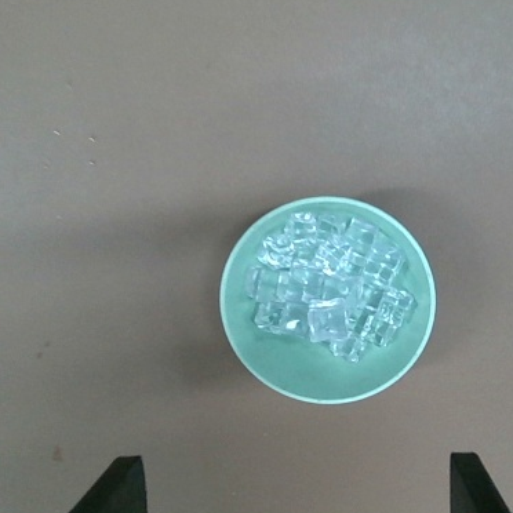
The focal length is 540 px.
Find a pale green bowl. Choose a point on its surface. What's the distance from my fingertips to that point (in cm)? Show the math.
Where the fingertips would meet: at (297, 465), depth ≈ 16.4 cm
Pale green bowl: at (299, 368), depth ≈ 36.2 cm
Ahead = object depth - fingertip depth = 36.2 - 16.4 = 19.8 cm
Right of the fingertips ≈ -1.1 cm
Down from the fingertips ≈ 0.6 cm
Straight-line distance = √(ahead² + right² + down²) = √(19.8² + (-1.1)² + 0.6²) = 19.8 cm
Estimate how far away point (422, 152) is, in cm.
36.4
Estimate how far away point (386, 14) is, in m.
0.345
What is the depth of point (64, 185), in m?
0.377
